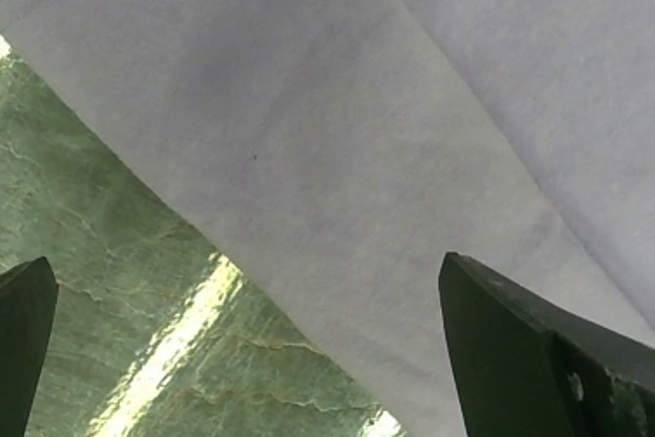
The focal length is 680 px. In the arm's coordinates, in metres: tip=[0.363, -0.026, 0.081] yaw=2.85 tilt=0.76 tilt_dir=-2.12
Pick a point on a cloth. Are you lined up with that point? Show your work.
Cloth: pixel (394, 19)
Spot straight below the gripper: (195, 217)
Offset right in the picture ≈ 0.065 m
Offset up in the picture ≈ 0.062 m
Picture right, in the arm's axes = (cos(yaw), sin(yaw)) = (cos(2.85), sin(2.85)) = (-0.958, 0.287)
Picture up, in the arm's axes = (-sin(yaw), cos(yaw)) = (-0.287, -0.958)
Move = offset right · picture right + offset up · picture up = 0.065 · (-0.958, 0.287) + 0.062 · (-0.287, -0.958) = (-0.080, -0.041) m
Goal = tip + move = (0.363, -0.026) + (-0.080, -0.041) = (0.283, -0.067) m
Length of the move = √((-0.080)² + (-0.041)²) = 0.090 m
Lined up (within 0.02 m)? 0.090 ≥ 0.02, so no
